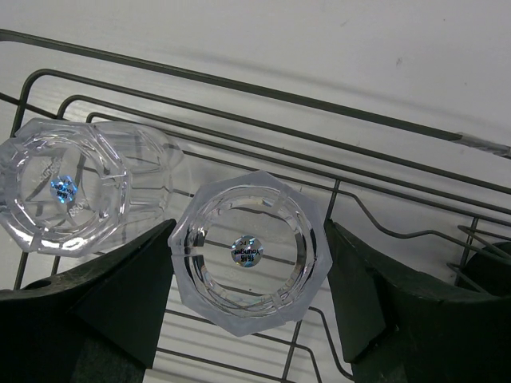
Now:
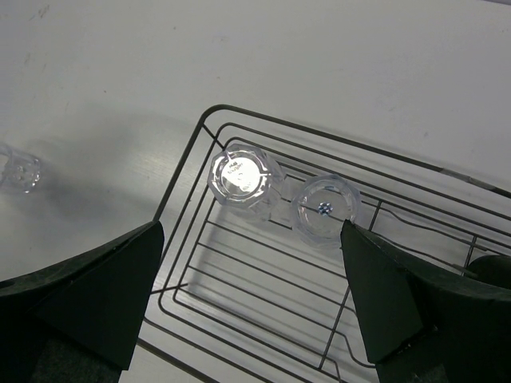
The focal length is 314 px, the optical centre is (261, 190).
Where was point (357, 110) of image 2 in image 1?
[290, 28]
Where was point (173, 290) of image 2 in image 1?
hidden
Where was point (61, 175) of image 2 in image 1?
out of view
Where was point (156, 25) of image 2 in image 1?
out of view
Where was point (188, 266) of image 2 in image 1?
hidden
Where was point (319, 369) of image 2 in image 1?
out of view
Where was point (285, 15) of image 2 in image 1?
out of view
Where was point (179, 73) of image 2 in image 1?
out of view
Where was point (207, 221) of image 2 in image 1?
hidden
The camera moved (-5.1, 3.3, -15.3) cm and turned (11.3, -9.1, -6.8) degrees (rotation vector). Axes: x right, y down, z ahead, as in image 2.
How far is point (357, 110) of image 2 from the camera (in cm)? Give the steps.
Match in image 1: (290, 28)
Lens distortion: small
With the camera's turn undone = (290, 28) rotated by (-11.3, 9.1, 6.8) degrees = (352, 103)
Shift in y = 103 - 110 = -7 px, too small to triangulate
Depth ≈ 41.7 cm
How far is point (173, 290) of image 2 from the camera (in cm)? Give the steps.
Match in image 1: hidden, so can't triangulate
Depth ≈ 41.2 cm
